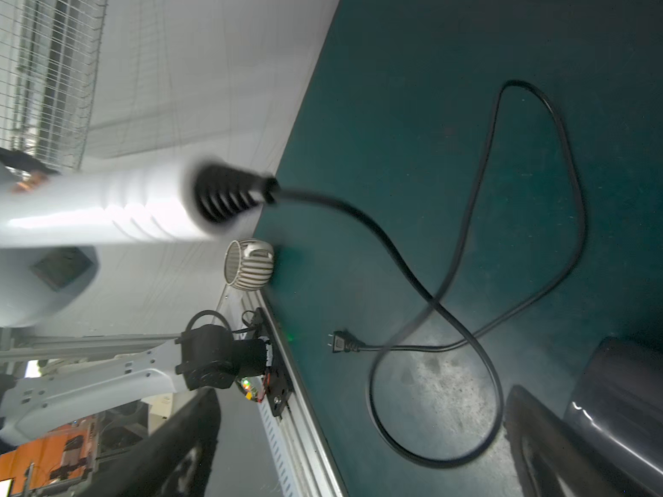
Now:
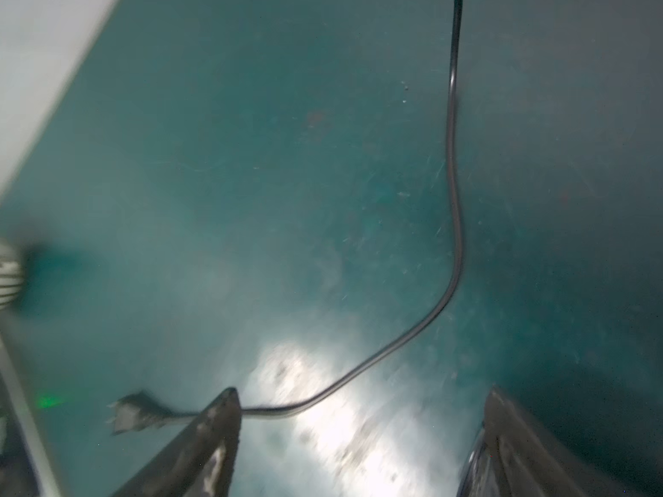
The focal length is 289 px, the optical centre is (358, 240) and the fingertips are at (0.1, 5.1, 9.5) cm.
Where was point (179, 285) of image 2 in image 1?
[363, 262]
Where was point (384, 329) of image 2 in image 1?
[517, 282]
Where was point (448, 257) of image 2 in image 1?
[570, 220]
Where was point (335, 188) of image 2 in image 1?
[467, 179]
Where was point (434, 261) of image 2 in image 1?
[557, 225]
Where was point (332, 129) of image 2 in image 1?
[461, 135]
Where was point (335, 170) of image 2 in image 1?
[466, 165]
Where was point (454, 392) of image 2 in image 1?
[580, 328]
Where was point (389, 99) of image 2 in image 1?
[499, 105]
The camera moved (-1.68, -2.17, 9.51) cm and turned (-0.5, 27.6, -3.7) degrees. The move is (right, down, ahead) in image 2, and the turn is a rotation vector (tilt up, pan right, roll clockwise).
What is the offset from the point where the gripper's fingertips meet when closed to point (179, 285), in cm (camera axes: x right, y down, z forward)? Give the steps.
In image 1: (363, 262)
Lens distortion: small, but non-square pixels can throw off triangulation
Estimated depth ≈ 28.8 cm
Right of the camera ≈ -17.9 cm
Down from the camera ≈ 4.2 cm
From the fingertips = (right, down, depth) − fingertips = (-17.9, 4.2, 28.8) − (0.1, 5.1, 9.5) = (-18.0, -0.9, 19.3) cm
Between the fingers? no
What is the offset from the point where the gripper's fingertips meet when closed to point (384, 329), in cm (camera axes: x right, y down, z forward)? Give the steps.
In image 1: (517, 282)
Lens distortion: small
With the camera's turn undone = (517, 282) rotated by (0.5, -27.6, 3.7) degrees = (362, 279)
Shift in y = 279 − 329 = -50 px
Pixels from centre = 279 − 240 = 39 px
Depth = (focal length × move down − pixels from centre × move ahead) / shift = (289 × (-2.17) − 39 × 9.51) / (-50) = (-627.13 − 370.89) / (-50) = -998.02 / (-50) = 20.0 cm
Right of the camera ≈ 1.8 cm
Down from the camera ≈ 5.7 cm
From the fingertips = (right, down, depth) − fingertips = (1.8, 5.7, 20.0) − (0.1, 5.1, 9.5) = (1.7, 0.6, 10.5) cm
Between the fingers? no
